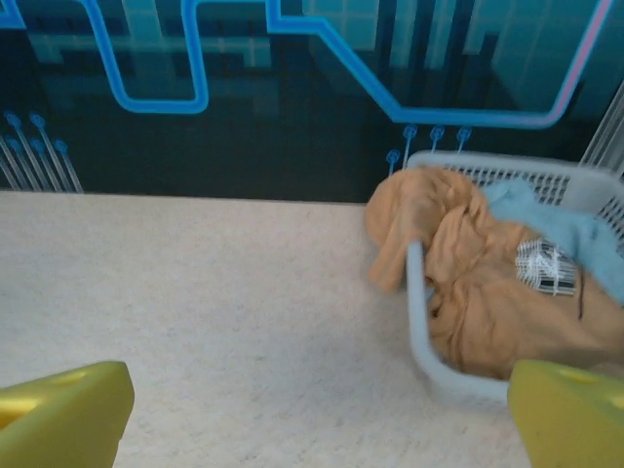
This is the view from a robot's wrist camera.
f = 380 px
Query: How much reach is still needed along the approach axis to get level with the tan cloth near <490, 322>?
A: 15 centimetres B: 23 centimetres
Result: B
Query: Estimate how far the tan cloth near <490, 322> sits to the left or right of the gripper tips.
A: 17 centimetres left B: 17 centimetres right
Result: B
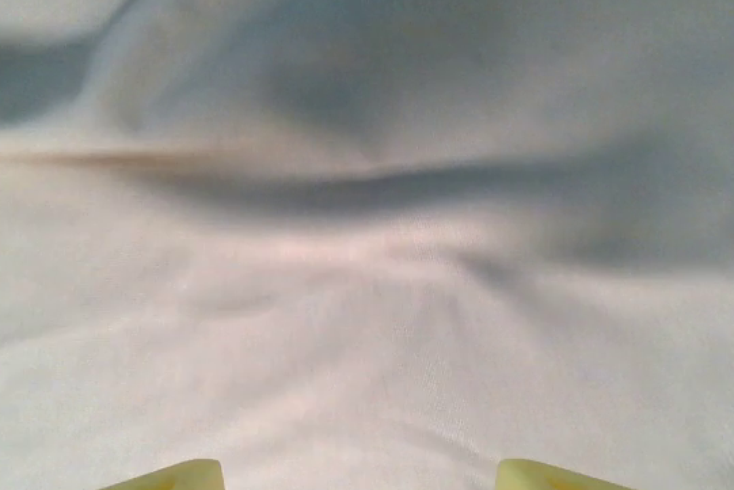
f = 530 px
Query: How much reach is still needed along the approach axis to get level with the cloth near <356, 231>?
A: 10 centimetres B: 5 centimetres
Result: B
